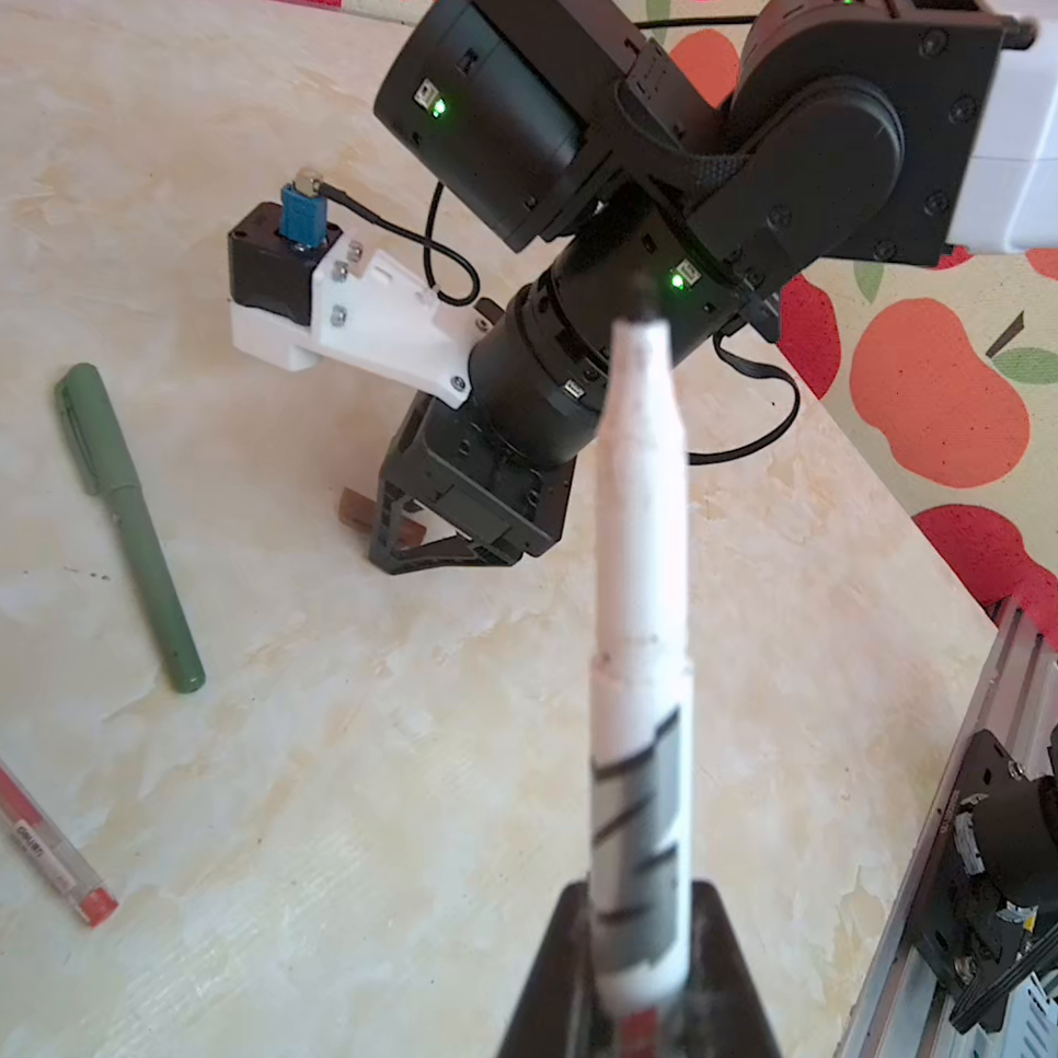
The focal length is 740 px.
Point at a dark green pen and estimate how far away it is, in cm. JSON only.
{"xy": [85, 407], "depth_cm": 29.5}
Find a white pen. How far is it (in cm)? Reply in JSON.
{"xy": [641, 991], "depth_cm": 6.8}
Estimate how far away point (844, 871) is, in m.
0.415
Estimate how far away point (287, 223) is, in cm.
23.6
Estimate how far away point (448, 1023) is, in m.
0.266
